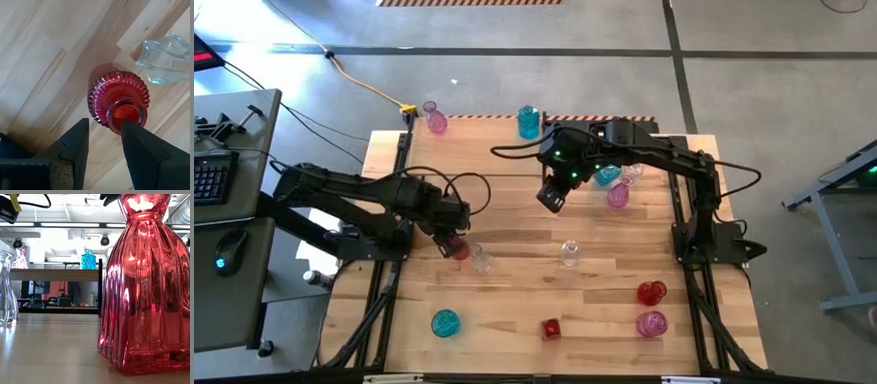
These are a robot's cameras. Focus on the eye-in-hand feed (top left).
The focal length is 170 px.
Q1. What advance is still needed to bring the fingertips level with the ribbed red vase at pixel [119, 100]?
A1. about 0.021 m

